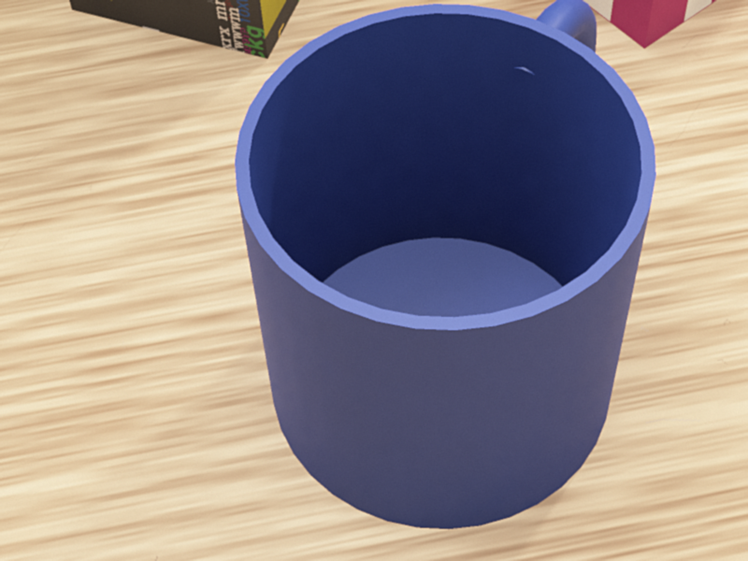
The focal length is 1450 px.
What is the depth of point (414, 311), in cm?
38.9
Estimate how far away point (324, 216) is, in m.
0.375
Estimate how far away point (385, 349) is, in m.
0.292
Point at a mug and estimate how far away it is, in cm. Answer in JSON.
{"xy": [445, 222], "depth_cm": 39.7}
